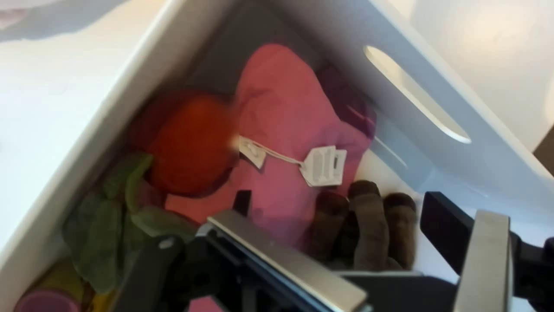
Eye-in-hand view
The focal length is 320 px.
From the brown plush toy located at column 367, row 230 to the pink cloth located at column 281, row 104 it is 14.5 centimetres.
From the point at column 375, row 217 to the point at column 77, row 116 it is 29.3 centimetres.
From the point at column 193, row 31 to the point at column 44, row 98 it is 17.5 centimetres.
From the point at column 361, row 239 to the point at column 126, row 181 it is 21.1 centimetres.
The camera's distance to the pink cloth located at column 281, row 104 comes out to 25.5 centimetres.
The z-distance from the camera to the point at column 361, row 239 is 30.2 centimetres.
From where the picture was taken, the brown plush toy located at column 367, row 230 is about 29.9 centimetres away.
